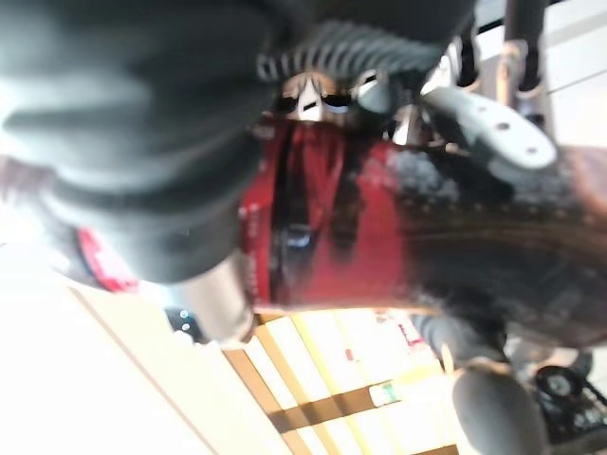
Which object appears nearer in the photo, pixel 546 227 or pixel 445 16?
pixel 445 16

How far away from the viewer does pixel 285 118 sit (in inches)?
4.35

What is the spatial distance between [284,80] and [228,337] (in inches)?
2.86

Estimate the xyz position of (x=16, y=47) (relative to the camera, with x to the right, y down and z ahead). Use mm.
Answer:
(-33, -24, 36)

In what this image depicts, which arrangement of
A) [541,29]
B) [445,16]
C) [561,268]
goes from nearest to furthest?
[445,16]
[561,268]
[541,29]

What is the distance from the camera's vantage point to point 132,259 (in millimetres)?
67

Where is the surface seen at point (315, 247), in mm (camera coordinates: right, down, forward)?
(8, 2, 94)

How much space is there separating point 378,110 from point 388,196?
34mm

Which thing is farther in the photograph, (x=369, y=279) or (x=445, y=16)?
(x=369, y=279)

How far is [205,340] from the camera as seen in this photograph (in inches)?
3.62

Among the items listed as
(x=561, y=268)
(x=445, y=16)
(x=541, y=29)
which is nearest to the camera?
(x=445, y=16)

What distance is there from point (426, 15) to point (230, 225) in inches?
2.48

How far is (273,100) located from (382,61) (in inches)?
1.22

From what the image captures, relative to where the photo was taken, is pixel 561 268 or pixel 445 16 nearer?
pixel 445 16

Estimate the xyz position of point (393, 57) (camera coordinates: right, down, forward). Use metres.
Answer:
(0.025, -0.044, 0.072)

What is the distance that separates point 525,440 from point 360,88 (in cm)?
11.6

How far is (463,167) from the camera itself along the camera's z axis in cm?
9.4

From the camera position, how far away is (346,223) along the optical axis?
0.311ft

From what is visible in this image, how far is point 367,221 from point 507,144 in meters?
0.05

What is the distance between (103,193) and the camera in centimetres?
5.4

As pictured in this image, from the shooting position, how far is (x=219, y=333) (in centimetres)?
9.0

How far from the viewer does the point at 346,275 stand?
0.329 ft

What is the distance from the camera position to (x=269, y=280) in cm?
9.6
